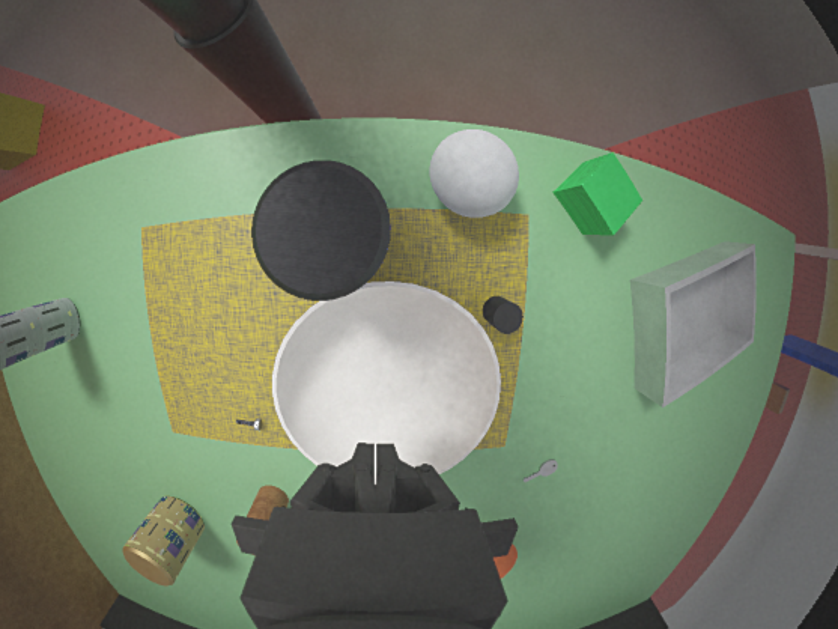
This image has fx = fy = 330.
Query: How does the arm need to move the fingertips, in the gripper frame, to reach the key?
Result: I'd say 7.3 inches to the right, 5.1 inches down and 5.3 inches forward.
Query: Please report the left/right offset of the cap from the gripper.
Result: Roughly 3.8 inches to the right.
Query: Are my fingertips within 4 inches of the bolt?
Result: no
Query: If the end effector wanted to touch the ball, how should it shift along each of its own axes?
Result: Head 2.4 inches to the right, 5.9 inches up and 2.6 inches forward.
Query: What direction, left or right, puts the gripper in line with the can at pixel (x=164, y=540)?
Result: I'd say left.
